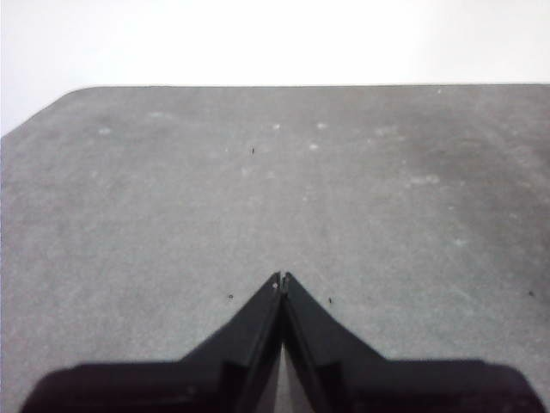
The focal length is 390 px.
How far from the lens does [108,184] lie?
1.352 feet

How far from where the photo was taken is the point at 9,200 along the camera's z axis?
387 millimetres

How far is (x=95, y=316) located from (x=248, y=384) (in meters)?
0.228

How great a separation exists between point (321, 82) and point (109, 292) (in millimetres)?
533

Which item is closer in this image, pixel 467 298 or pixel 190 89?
pixel 467 298

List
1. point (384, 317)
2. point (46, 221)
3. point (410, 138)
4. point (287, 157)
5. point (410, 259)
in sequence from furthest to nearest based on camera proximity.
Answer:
point (410, 138), point (287, 157), point (46, 221), point (410, 259), point (384, 317)

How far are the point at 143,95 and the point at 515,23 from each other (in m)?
0.623

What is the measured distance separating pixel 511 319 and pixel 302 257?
5.95 inches

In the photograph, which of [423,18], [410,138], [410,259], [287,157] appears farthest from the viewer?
[423,18]

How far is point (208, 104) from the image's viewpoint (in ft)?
2.034

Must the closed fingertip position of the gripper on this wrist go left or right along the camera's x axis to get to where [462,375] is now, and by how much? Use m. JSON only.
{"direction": "right", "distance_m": 0.025}

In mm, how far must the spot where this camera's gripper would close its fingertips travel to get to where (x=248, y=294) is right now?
155

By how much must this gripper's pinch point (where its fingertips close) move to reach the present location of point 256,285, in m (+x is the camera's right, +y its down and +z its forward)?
(-0.018, 0.031, 0.157)

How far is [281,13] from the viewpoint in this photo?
629mm

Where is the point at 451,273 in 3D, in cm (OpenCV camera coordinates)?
(13.0, 5.1, 30.0)

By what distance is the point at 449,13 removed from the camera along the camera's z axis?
2.068 ft

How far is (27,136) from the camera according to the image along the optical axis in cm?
51.9

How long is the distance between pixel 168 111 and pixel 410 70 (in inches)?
16.31

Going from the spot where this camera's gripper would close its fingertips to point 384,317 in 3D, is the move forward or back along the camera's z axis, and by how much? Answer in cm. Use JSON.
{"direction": "forward", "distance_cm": 13.2}

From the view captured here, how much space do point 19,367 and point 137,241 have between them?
125mm

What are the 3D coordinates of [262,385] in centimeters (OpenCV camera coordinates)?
(-0.5, 4.3, 9.4)

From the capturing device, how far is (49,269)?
30.4 cm

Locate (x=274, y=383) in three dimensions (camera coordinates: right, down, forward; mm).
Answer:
(-2, 52, 115)

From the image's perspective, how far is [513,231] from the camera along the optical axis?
342mm

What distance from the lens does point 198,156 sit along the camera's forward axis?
467 millimetres

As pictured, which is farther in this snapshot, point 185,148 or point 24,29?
point 24,29

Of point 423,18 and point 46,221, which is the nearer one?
point 46,221
